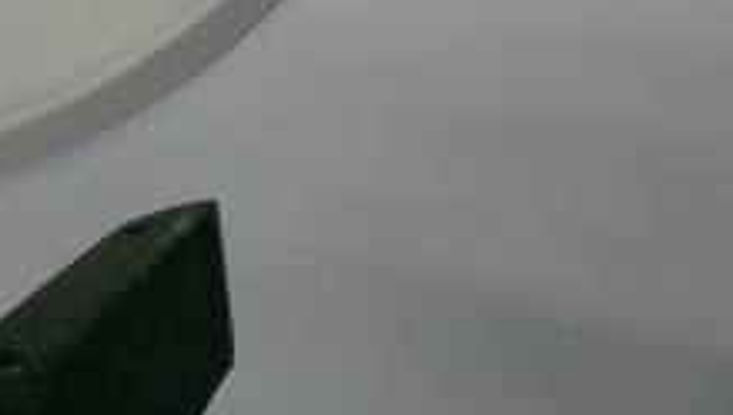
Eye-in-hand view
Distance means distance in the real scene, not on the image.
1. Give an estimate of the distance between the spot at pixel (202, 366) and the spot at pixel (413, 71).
approx. 97 millimeters
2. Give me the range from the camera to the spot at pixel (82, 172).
approx. 180 millimeters
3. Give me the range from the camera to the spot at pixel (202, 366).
approx. 91 millimeters
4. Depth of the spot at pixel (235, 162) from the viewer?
approx. 169 millimeters
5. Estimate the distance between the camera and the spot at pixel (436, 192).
approx. 149 millimeters
